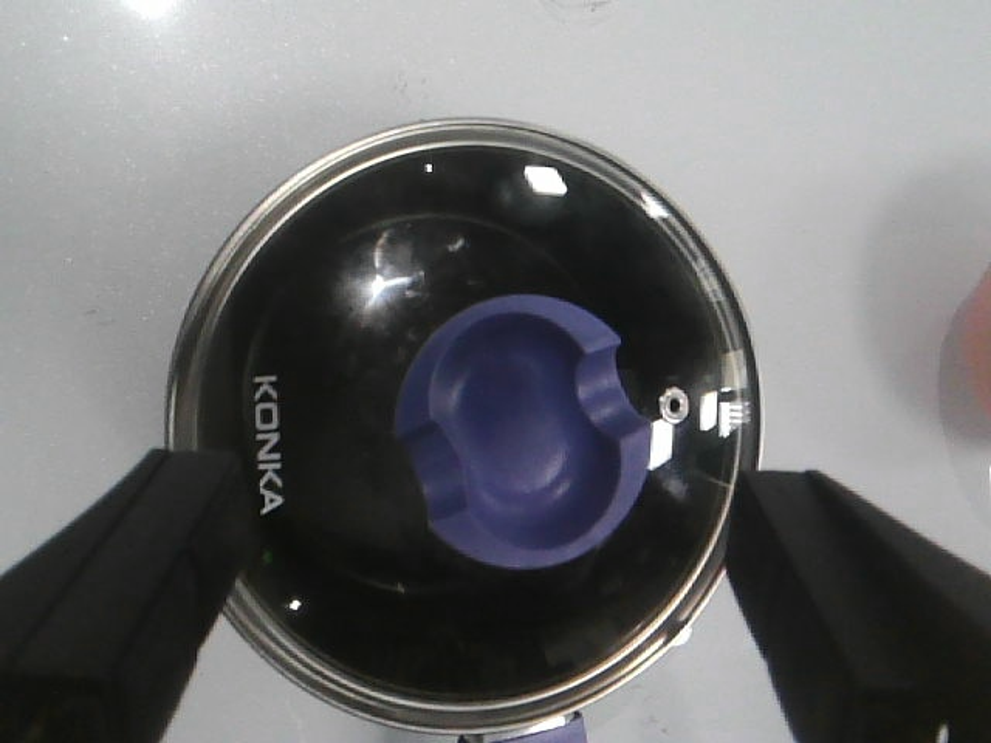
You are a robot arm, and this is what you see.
How broad is the knob? No need to be exact. Reply in plain English.
About 5 cm.
